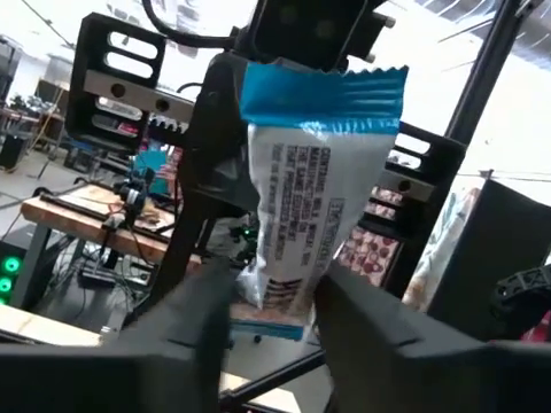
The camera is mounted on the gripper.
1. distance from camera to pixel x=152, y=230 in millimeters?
Maybe 1715 millimetres.
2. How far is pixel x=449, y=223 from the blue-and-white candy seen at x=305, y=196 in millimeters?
Close to 2982 millimetres.
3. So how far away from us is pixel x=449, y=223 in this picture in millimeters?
Its depth is about 2792 millimetres.
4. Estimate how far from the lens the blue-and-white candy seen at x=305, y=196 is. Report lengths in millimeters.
Maybe 82 millimetres.
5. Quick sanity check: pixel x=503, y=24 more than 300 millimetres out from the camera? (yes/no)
yes
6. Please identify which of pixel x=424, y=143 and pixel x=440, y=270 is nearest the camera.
Looks like pixel x=424, y=143.
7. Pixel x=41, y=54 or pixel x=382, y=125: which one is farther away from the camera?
Pixel x=41, y=54 is the farther one.
